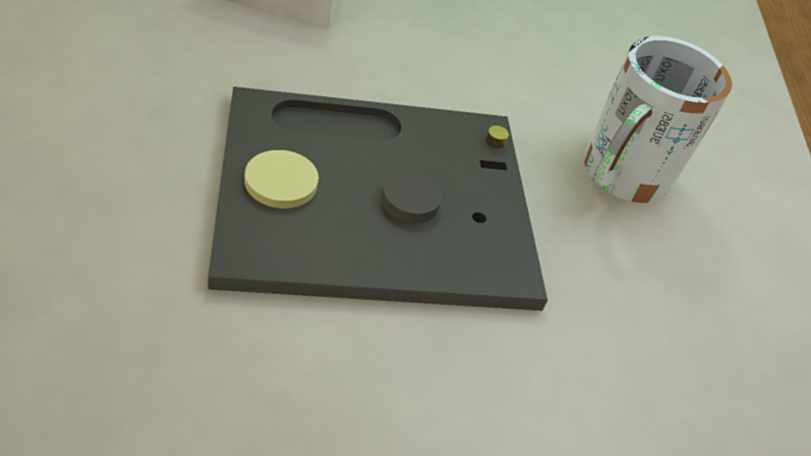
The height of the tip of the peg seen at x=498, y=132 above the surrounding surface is 0.4 inches.
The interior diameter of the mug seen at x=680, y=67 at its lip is 2.5 inches.
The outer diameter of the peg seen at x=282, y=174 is 1.9 inches.
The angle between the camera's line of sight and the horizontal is 46 deg.
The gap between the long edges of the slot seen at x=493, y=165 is 0.3 inches.
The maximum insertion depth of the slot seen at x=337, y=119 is 0.3 inches.
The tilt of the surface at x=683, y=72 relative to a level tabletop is 90 deg.
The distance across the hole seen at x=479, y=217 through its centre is 0.4 inches.
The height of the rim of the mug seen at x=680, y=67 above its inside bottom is 3.5 inches.
